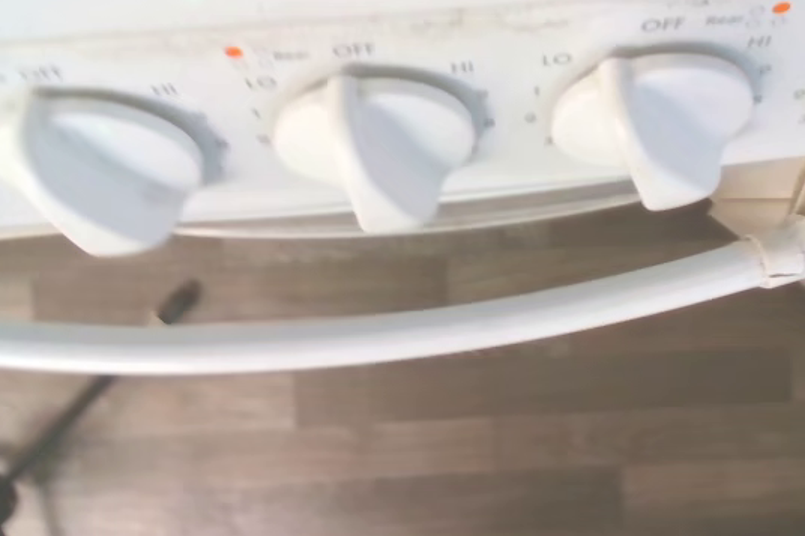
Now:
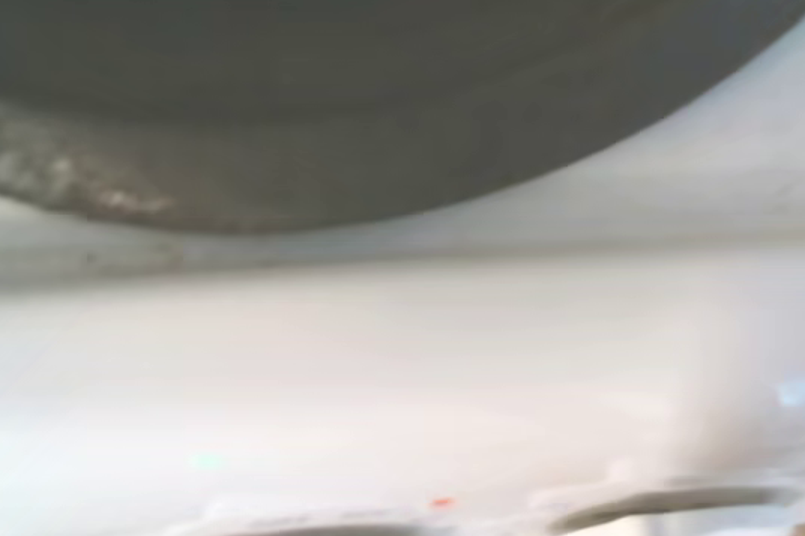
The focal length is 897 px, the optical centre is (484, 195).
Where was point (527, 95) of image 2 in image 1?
out of view
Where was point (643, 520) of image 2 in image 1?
out of view
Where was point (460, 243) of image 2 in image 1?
out of view
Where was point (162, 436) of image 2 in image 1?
out of view
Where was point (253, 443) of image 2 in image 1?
out of view
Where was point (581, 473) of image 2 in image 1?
out of view
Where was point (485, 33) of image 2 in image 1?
out of view
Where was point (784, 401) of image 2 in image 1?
out of view
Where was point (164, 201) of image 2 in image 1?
out of view
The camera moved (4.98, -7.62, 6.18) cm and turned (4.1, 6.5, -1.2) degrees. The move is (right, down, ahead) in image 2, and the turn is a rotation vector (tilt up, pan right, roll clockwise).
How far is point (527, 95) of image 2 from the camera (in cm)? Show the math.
Same point in image 1: out of view, so can't triangulate
Depth: about 12.4 cm
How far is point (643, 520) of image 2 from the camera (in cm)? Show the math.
Same point in image 1: out of view, so can't triangulate
Depth: about 15.7 cm
